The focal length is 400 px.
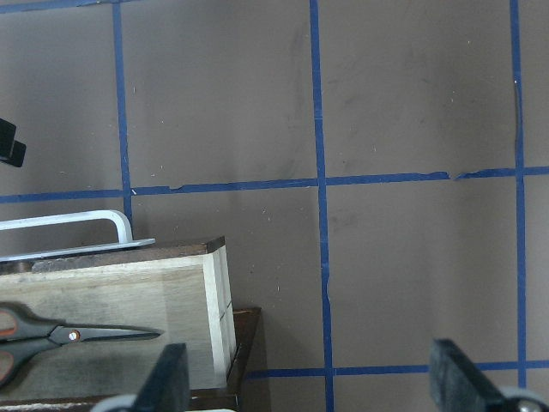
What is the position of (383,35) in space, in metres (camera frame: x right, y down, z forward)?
(0.130, -0.206, 0.477)

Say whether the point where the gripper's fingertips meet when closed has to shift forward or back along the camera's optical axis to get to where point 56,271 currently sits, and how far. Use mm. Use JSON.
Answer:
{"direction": "forward", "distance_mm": 185}

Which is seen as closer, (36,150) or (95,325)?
(95,325)

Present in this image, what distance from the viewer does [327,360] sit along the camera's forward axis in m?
0.500

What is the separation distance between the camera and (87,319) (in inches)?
13.79

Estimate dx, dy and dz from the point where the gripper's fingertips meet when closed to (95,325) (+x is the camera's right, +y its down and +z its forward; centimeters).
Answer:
(-17.1, 4.7, 19.1)

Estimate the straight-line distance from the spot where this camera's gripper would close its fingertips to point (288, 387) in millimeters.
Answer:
383

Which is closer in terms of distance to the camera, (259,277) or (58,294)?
(58,294)

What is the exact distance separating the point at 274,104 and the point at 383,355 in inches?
13.39

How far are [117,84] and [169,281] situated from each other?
0.283m

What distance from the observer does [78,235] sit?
1.660 feet

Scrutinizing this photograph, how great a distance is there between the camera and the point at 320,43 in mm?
481

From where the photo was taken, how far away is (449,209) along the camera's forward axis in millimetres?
484

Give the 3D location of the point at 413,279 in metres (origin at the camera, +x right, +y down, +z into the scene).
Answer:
(0.170, 0.089, 0.491)

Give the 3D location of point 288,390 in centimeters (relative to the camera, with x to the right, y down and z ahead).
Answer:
(1.6, 23.1, 50.4)

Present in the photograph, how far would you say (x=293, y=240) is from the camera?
1.623ft

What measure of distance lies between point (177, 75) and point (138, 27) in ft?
0.248

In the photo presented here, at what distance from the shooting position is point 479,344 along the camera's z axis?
1.611ft

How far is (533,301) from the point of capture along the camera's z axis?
485mm

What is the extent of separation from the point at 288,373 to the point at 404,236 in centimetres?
22.5

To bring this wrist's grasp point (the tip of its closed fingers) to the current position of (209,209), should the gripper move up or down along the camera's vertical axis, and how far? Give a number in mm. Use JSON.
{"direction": "up", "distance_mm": 55}

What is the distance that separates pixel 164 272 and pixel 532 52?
0.484 meters

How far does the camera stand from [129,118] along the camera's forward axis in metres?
0.496

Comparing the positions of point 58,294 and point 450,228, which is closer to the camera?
point 58,294

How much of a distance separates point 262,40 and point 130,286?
323 millimetres
